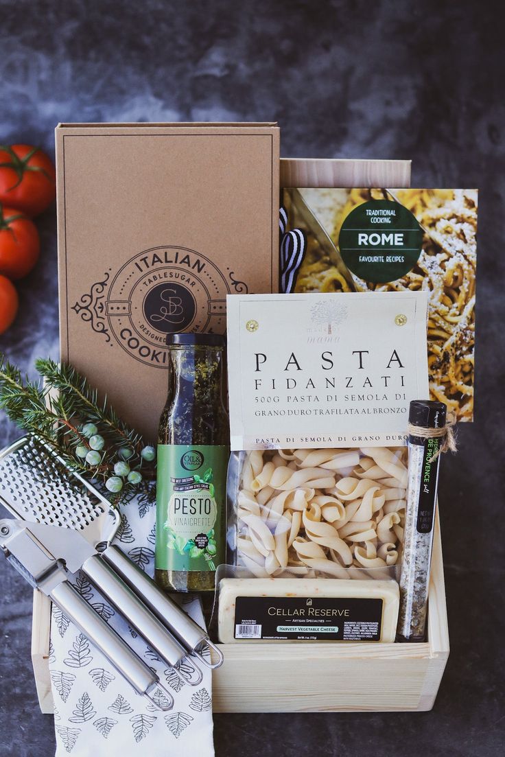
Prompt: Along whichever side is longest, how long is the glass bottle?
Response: around 20.5 centimeters

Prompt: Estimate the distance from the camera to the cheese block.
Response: Estimated at 76.9 centimeters.

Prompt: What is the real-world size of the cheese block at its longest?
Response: It measures roughly 13.7 centimeters.

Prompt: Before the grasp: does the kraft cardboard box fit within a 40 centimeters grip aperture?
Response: yep

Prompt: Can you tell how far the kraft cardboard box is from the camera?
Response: It's 85.0 centimeters away.

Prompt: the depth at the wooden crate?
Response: The camera is 77.3 centimeters from the wooden crate.

